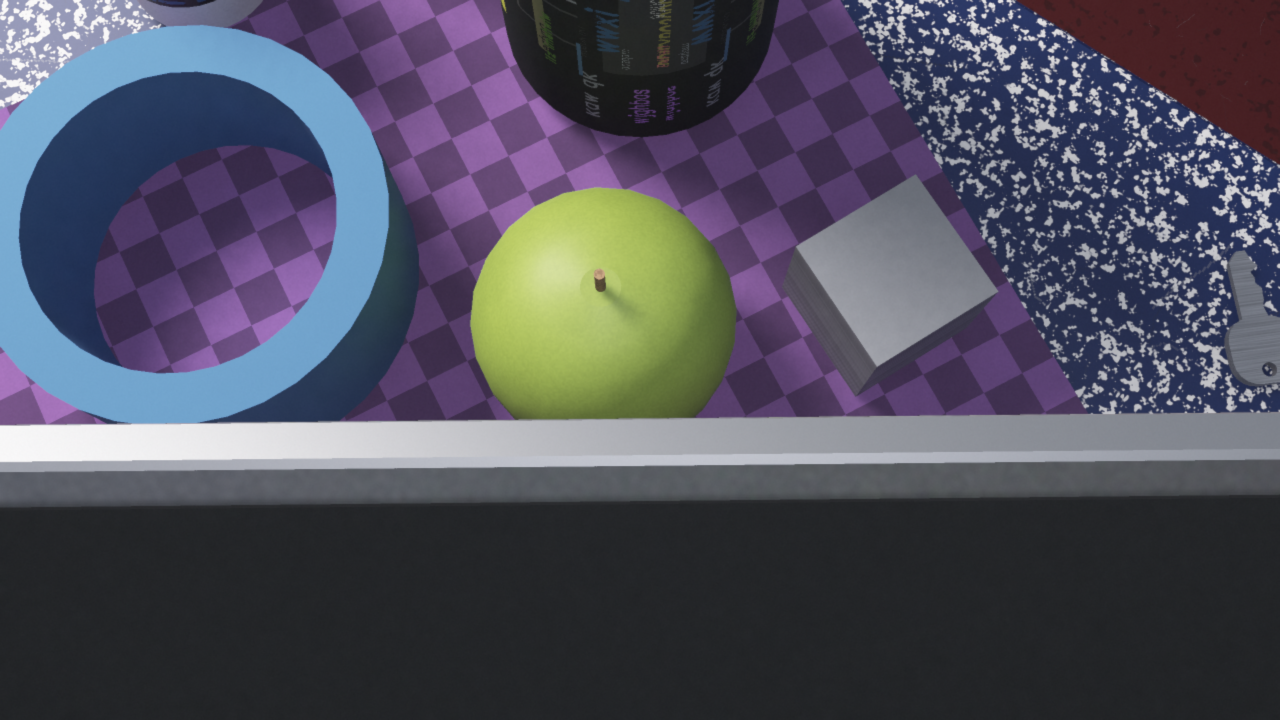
Prompt: How far is the cube located at column 886, row 285 from me, looking through this camera?
Response: Approximately 349 millimetres.

Prompt: What depth would a depth sensor at the camera report for pixel column 815, row 688?
Response: 233 millimetres or so.

Prompt: What's the camera's distance to pixel column 92, row 485?
Response: The depth is 191 millimetres.

Prompt: Depth reading at the key located at column 1251, row 328?
Response: Depth: 383 millimetres.

Prompt: I need the actual distance from pixel column 269, row 354 to the key located at column 1251, row 328, not the on-screen one.
Response: 256 millimetres or so.

Prompt: closer to camera: pixel column 462, row 677 or pixel column 269, row 354?
Response: Pixel column 462, row 677 sits closer.

Prompt: What's the camera's distance to pixel column 1013, row 149?
Response: 398 millimetres, roughly.

